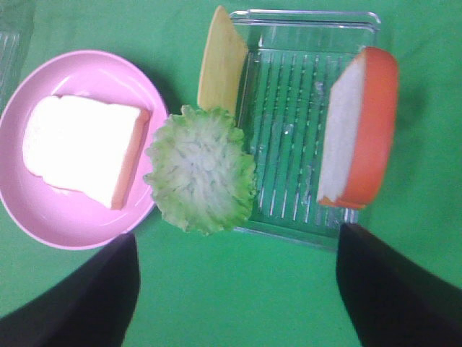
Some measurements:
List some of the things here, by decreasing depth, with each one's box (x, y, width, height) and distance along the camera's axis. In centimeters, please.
- clear plastic container: [0, 0, 35, 114], 46.8 cm
- pink plate: [0, 51, 167, 198], 39.6 cm
- white bread slice: [22, 95, 127, 115], 37.9 cm
- clear plastic container: [230, 9, 150, 240], 36.6 cm
- yellow cheese slice: [198, 6, 50, 108], 32.9 cm
- green lettuce: [144, 106, 112, 128], 31.0 cm
- white bread slice: [317, 47, 81, 161], 21.2 cm

